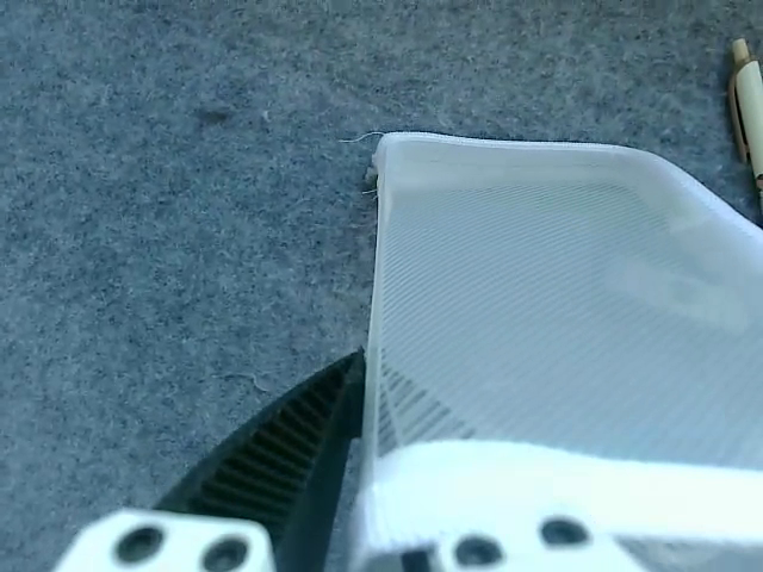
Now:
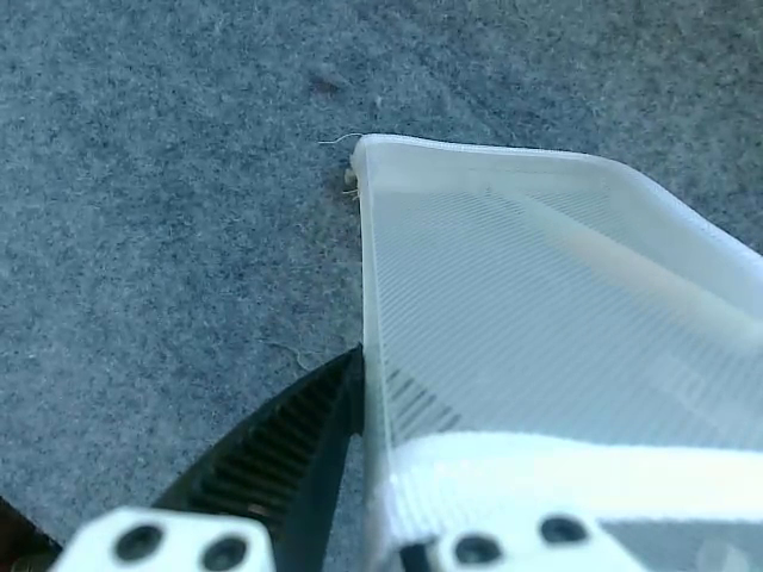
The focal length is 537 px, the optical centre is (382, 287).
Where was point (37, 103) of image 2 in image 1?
out of view
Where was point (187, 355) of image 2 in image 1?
[147, 413]
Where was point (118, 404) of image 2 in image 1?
[90, 483]
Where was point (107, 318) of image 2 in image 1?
[62, 400]
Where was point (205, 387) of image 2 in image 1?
[172, 440]
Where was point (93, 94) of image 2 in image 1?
[5, 194]
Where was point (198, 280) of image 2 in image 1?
[140, 336]
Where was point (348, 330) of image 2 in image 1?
[299, 339]
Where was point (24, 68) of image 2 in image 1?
out of view
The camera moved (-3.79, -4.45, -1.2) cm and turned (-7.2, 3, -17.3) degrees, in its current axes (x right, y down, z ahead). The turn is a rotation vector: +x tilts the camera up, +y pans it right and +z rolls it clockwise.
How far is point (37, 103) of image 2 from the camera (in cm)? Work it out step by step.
Same point in image 1: out of view, so can't triangulate
Depth by eye ≈ 27.5 cm
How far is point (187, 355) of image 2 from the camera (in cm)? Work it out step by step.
Same point in image 1: (147, 413)
Lens distortion: small
Without the rotation = (147, 413) rotated by (7.2, -3, 17.3) degrees = (99, 267)
Disparity in x = 99 - 187 = -88 px
Pixels from centre = 99 - 382 = -283 px
Depth = (focal length * move right - pixels from centre * move ahead) / disparity = (537 * (-3.79) - (-283) * (-1.2)) / (-88) = (-2035.23 - 339.6) / (-88) = -2374.83 / (-88) = 27.0 cm
